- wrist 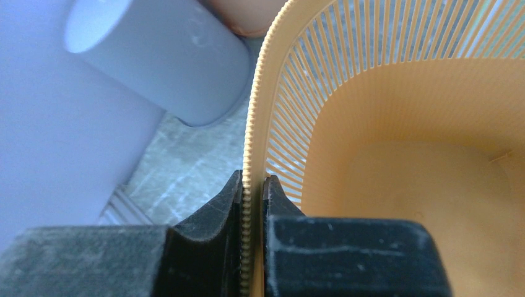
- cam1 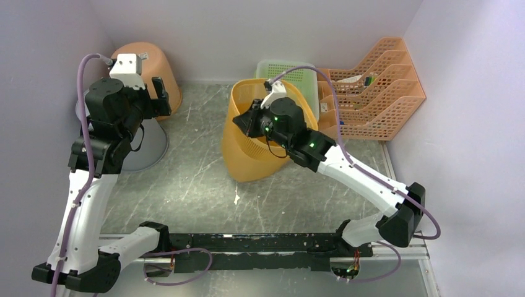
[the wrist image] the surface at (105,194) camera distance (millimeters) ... 676
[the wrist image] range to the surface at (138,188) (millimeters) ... 666
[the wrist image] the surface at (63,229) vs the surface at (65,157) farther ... surface at (65,157)
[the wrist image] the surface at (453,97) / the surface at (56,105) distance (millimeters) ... 650
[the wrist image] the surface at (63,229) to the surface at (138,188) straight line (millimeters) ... 703
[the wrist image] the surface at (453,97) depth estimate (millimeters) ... 220
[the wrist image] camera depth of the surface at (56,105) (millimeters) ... 526
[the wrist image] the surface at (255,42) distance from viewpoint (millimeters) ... 608
